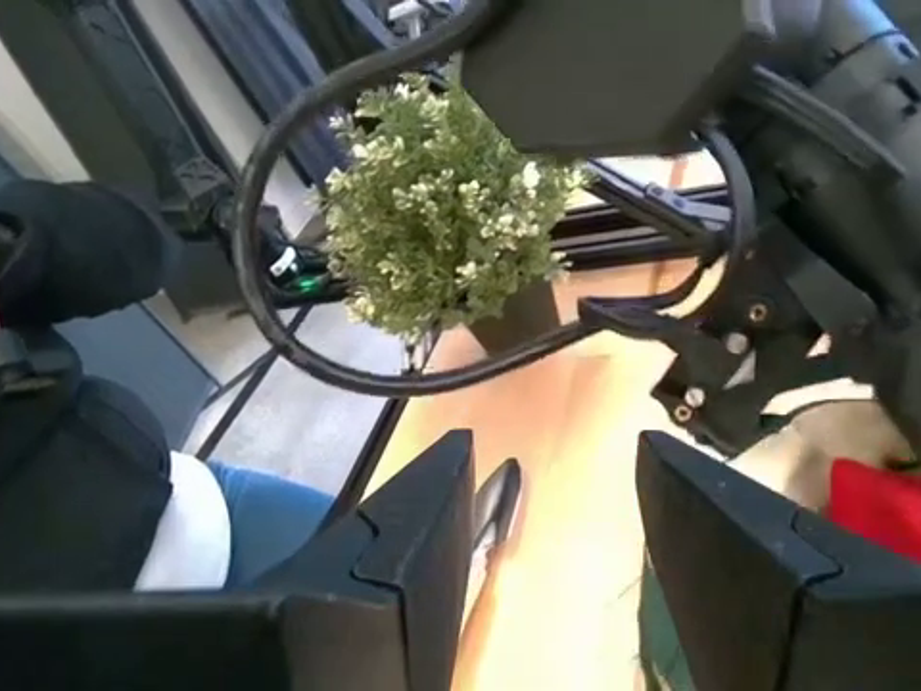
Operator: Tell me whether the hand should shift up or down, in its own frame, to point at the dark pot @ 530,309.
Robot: Down.
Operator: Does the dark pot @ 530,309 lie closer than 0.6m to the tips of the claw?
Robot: Yes.
